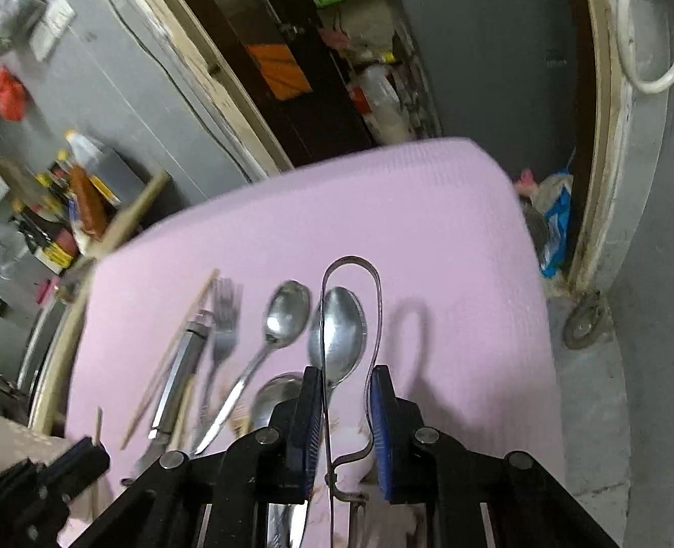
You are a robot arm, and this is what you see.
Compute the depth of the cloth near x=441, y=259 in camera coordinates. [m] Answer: around 0.175 meters
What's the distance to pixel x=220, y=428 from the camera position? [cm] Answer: around 17.5 centimeters
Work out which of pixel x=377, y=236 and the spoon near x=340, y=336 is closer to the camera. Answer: the spoon near x=340, y=336
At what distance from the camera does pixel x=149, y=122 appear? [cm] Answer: around 51.9 centimeters
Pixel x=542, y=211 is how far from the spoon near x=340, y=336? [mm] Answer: around 948 millimeters
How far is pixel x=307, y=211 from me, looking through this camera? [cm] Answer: around 25.0 centimeters
